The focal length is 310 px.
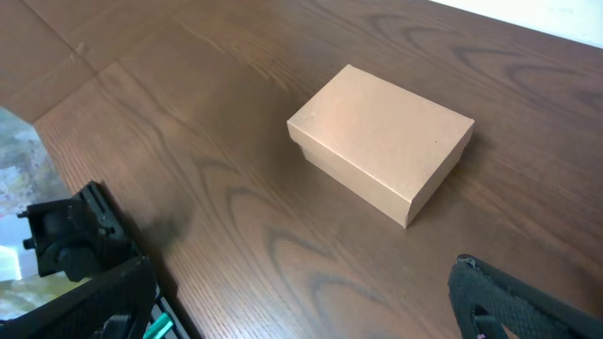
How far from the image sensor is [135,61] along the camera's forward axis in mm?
797

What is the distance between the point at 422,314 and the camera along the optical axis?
365mm

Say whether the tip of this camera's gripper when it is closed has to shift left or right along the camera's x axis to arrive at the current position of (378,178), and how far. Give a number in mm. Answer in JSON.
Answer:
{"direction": "right", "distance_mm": 92}

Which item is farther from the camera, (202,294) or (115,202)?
(115,202)

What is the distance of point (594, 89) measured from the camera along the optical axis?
45.1cm

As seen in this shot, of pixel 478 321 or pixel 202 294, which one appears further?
pixel 202 294

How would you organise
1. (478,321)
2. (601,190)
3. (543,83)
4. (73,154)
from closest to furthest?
(478,321), (601,190), (543,83), (73,154)

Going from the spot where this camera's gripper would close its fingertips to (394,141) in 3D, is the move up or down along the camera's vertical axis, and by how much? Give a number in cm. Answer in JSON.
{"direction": "up", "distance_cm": 6.7}

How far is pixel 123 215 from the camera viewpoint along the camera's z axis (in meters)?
0.554

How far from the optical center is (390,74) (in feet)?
1.839

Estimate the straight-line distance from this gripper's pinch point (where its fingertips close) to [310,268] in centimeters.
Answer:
34.7

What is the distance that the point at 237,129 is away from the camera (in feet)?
1.928

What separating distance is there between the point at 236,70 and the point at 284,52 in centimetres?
11.1

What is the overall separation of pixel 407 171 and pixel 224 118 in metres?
0.393

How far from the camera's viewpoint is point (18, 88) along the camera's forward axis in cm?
73.2

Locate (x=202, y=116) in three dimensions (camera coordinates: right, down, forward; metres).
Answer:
(-0.199, -0.107, 0.631)

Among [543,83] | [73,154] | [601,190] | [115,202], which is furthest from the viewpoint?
[73,154]

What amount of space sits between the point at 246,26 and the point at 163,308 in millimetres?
635

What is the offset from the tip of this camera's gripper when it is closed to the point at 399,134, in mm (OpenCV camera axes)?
(124, -77, 279)

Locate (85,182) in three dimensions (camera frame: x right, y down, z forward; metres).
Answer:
(-0.437, 0.029, 0.621)

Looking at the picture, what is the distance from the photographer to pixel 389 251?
0.410 m

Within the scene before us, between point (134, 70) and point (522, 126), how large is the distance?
2.771ft

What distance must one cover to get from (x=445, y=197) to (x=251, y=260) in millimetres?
293

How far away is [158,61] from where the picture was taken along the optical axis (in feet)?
2.526

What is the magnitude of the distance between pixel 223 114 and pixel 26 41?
519mm

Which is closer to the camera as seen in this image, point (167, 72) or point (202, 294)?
point (202, 294)

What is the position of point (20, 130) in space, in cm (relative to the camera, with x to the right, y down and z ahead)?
(-70.9, -9.6, 77.1)
